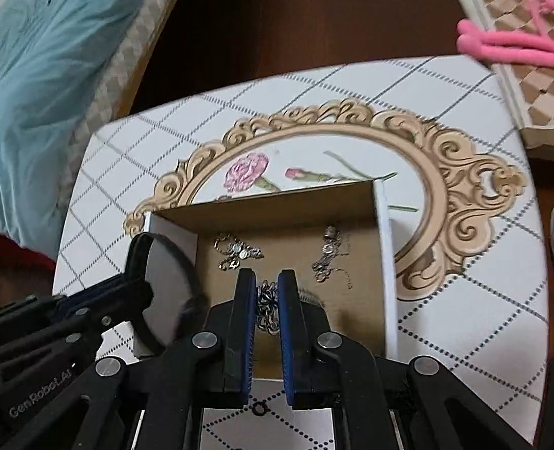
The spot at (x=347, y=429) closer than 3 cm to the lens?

No

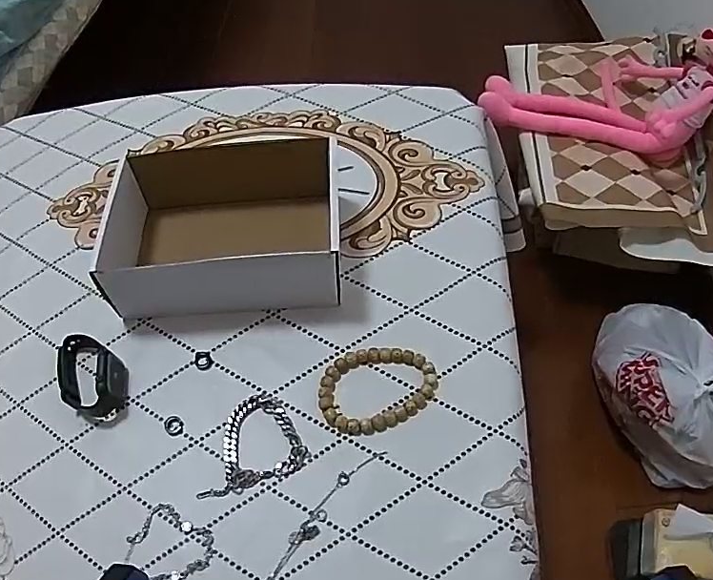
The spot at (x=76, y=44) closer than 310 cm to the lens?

Yes

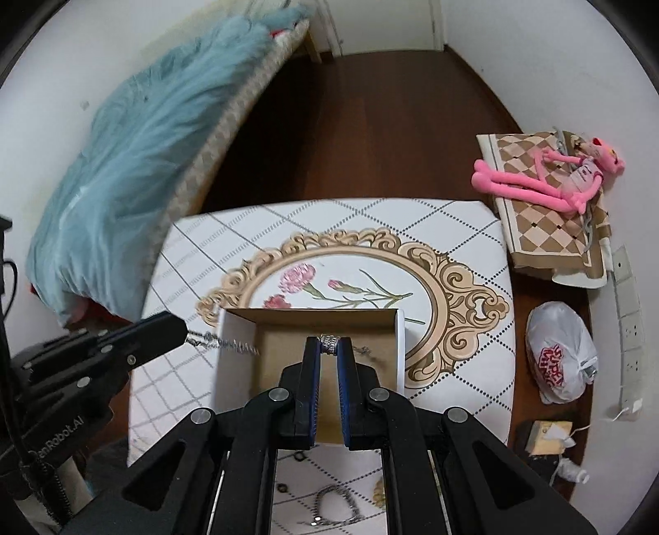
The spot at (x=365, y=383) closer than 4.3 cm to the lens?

No

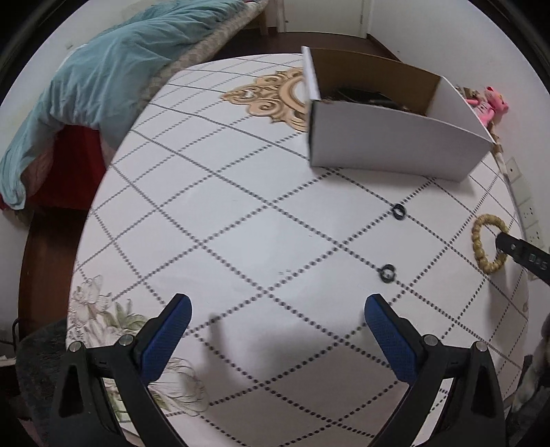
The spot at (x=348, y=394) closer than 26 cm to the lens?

Yes

